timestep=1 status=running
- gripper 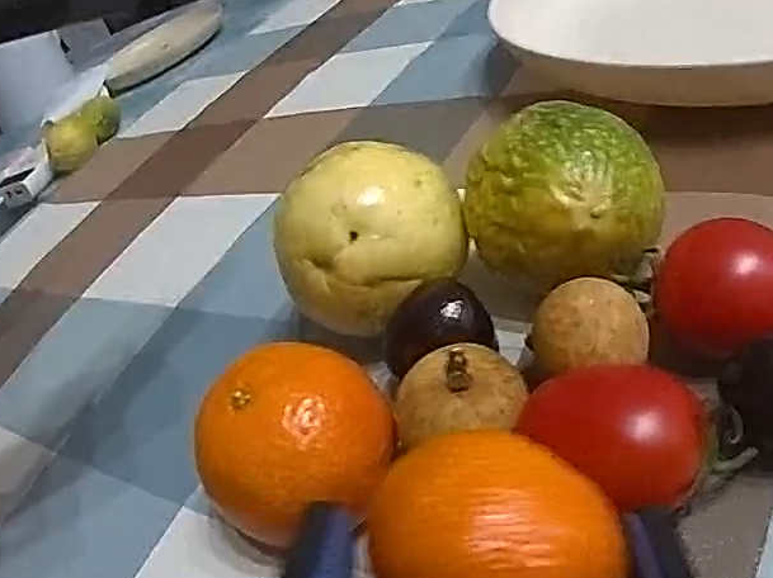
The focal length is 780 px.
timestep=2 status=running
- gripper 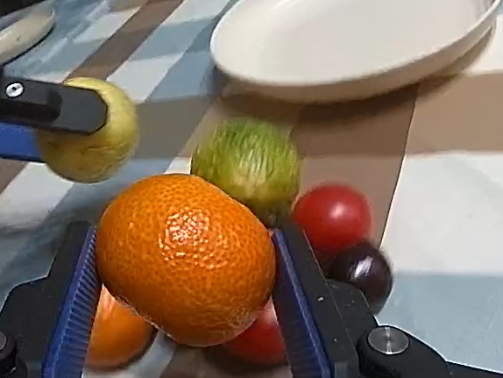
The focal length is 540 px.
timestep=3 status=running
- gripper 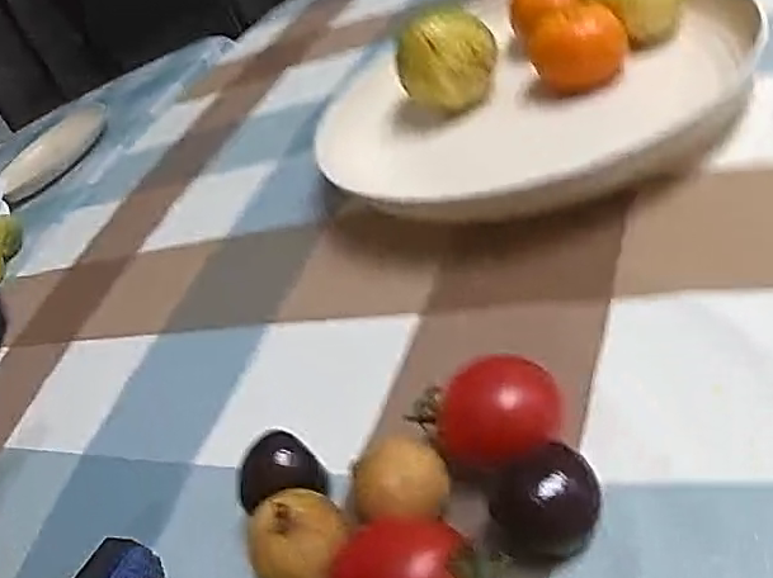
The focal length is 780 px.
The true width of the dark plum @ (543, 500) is 26 mm.
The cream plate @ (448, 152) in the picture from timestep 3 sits 326 mm from the camera.
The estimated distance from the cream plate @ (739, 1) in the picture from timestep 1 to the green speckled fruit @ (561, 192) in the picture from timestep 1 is 192 mm.
